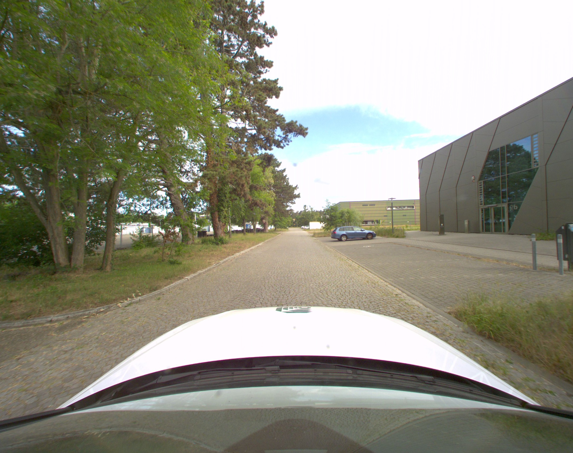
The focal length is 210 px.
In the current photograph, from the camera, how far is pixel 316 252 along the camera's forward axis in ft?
42.0

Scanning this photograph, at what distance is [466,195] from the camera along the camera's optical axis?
2197 cm

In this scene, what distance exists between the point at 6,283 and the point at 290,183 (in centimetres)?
3335

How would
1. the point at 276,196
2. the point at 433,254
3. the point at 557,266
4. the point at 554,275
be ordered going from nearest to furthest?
the point at 554,275
the point at 557,266
the point at 433,254
the point at 276,196

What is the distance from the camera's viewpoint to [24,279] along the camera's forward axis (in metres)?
5.95

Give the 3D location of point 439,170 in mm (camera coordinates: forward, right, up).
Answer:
(26061, 18128, 6519)

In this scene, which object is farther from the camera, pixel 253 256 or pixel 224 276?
pixel 253 256

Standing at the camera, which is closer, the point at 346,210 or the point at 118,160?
the point at 118,160

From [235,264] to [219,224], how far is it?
7530 mm

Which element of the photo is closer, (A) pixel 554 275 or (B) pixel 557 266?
(A) pixel 554 275

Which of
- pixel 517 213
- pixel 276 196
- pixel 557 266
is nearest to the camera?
pixel 557 266

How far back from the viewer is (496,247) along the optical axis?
447 inches

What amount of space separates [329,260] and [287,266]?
95.3 inches

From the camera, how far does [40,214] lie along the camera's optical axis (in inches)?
249

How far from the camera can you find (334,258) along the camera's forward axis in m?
10.5

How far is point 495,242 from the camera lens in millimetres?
13324

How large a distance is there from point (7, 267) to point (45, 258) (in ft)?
2.58

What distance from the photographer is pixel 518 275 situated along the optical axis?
6.12 meters

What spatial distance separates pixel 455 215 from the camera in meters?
23.6

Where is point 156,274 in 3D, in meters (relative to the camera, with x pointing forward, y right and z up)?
(6.53, -4.09, -1.48)

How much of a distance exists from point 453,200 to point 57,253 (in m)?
30.8

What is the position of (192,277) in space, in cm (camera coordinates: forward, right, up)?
(705, -322, -169)

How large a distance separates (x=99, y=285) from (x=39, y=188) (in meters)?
3.28
